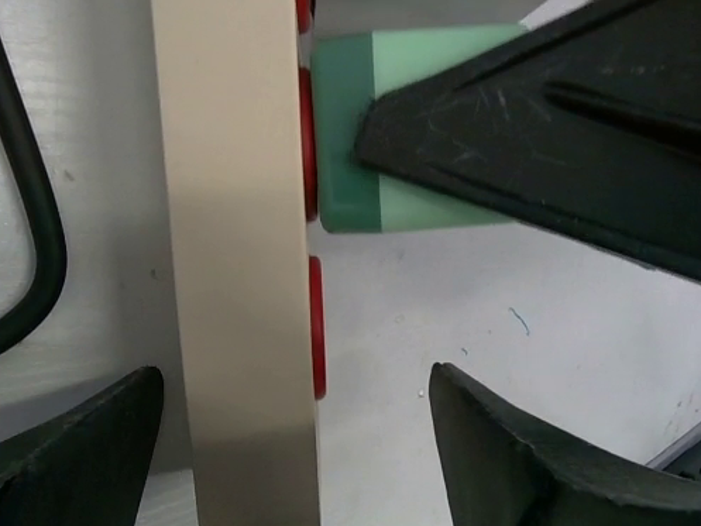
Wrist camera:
<question>Depth reading at the point at column 134, row 467 in inches? Tell me briefly.</question>
<answer>It's roughly 4.8 in from the lens.</answer>
<question>What's the spatial distance between the point at column 655, row 78 and the point at column 632, row 206 in inches? Tell me briefly.</question>
<answer>0.9 in or so.</answer>
<question>Estimate the camera's range to the point at column 514, row 140. Use inches. Tell me briefly.</question>
<answer>It's about 4.1 in away.</answer>
<question>How far is the point at column 199, row 79 from where the picture was taken in inches? Tell me briefly.</question>
<answer>It's 4.2 in away.</answer>
<question>So is the point at column 492, row 20 further from the camera than 2.2 in, would you say? Yes or no?</question>
<answer>yes</answer>
<question>At what distance from the camera does the point at column 655, row 78 appear in inches? Tell me briefly.</question>
<answer>About 3.9 in.</answer>
<question>what is distance of the point at column 632, row 206 to the camera
Use inches. Tell me briefly.</question>
<answer>Estimated at 4.0 in.</answer>
<question>How far does the camera sit from the point at column 217, row 189 in inches? Tell me briefly.</question>
<answer>Roughly 4.3 in.</answer>
